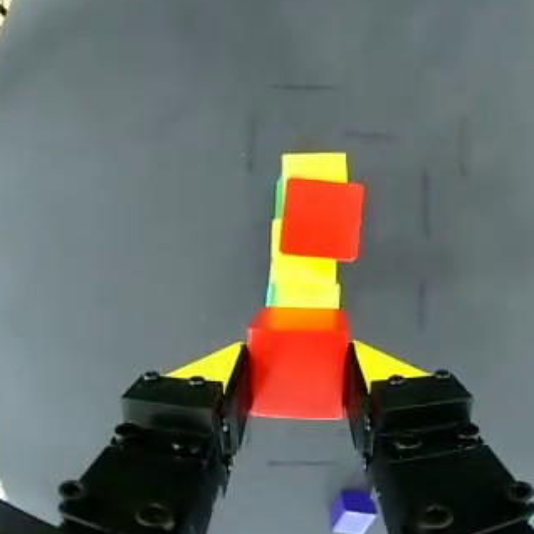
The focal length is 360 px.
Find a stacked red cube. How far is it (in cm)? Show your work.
Location: (321, 215)
Edge pixels: (283, 216), (361, 222)
Size in pixels = √((361 - 283)² + (222 - 216)²) = 78 px
Real size ≈ 2.9 cm
Depth = focal length · real size / size in pixels = 360 · 2.9 / 78 = 13.4 cm
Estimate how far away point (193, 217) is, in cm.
24.8
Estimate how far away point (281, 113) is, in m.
0.255
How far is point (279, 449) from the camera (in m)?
0.241
